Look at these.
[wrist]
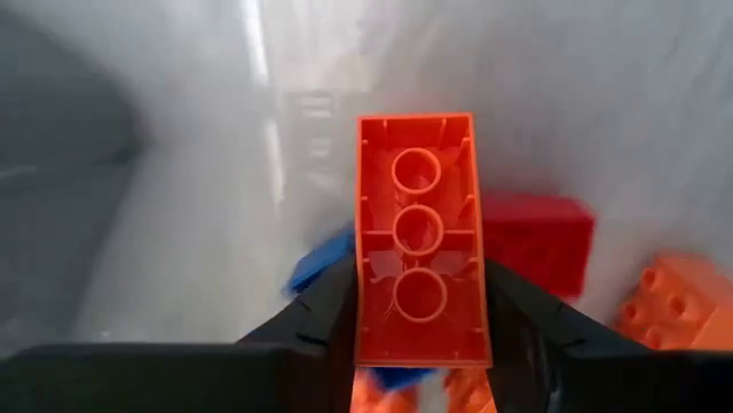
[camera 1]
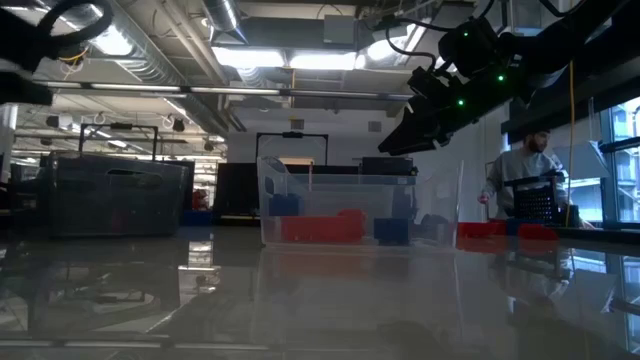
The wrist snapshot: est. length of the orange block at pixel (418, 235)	0.061 m
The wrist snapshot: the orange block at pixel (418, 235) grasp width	0.029 m
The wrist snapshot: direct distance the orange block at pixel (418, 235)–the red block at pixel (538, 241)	0.046 m
